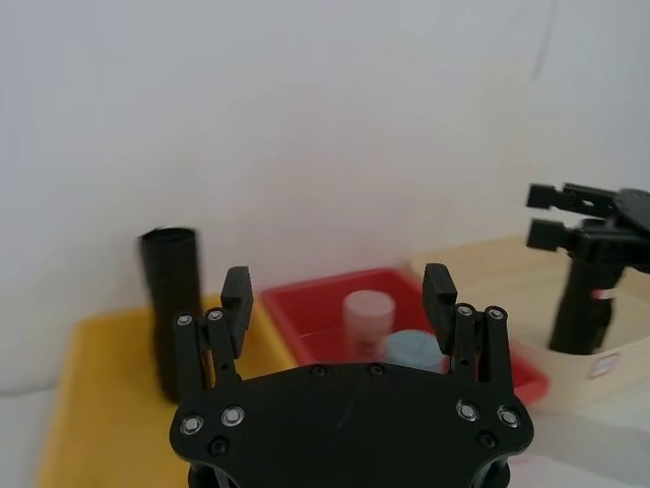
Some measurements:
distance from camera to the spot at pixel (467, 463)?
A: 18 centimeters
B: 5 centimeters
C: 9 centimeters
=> C: 9 centimeters
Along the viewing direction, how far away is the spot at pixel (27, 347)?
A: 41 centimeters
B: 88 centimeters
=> A: 41 centimeters
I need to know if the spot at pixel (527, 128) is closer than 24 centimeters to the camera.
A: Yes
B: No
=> B: No
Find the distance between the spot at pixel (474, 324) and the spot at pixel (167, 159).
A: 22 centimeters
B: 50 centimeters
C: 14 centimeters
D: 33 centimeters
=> D: 33 centimeters
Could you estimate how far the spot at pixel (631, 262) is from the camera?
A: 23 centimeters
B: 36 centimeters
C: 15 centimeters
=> A: 23 centimeters
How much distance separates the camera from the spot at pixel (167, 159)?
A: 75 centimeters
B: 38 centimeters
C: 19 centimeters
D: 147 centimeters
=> B: 38 centimeters
